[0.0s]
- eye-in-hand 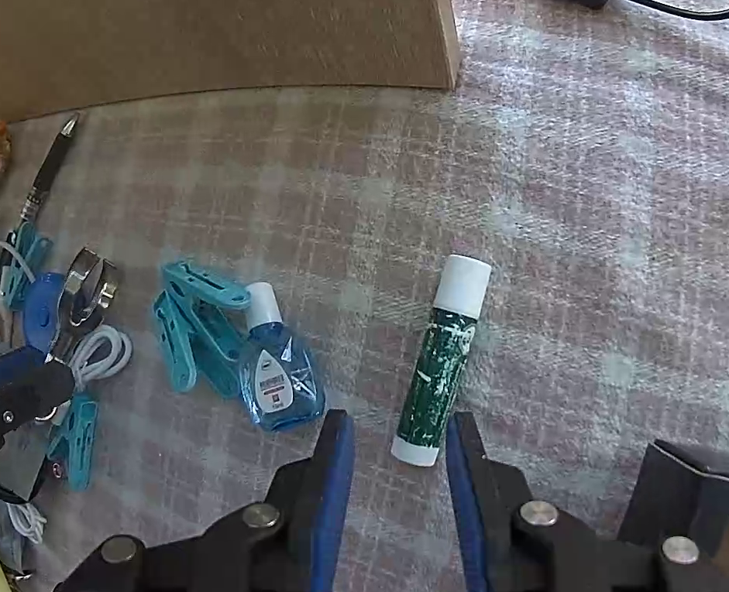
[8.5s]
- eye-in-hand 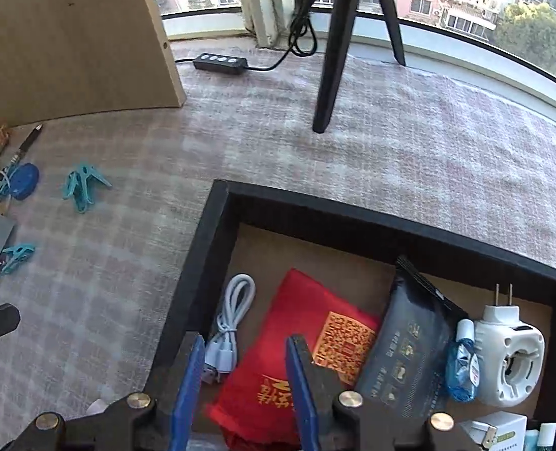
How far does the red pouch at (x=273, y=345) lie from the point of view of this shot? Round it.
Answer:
~17 centimeters.
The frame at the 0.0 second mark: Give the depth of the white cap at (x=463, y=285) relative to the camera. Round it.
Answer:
~15 centimeters.
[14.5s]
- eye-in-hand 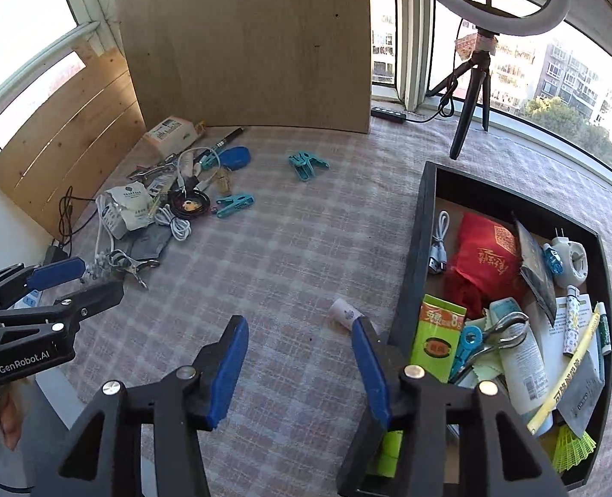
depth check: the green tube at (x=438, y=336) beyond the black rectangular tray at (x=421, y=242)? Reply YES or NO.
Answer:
NO.
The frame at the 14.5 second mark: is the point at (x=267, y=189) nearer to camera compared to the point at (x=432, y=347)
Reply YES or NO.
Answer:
NO.
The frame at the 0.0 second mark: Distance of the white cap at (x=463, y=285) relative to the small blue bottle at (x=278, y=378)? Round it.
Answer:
~7 centimeters.
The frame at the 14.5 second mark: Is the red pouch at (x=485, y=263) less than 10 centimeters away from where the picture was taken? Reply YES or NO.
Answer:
NO.
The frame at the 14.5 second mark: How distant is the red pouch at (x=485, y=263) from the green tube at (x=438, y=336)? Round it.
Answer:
~9 centimeters.
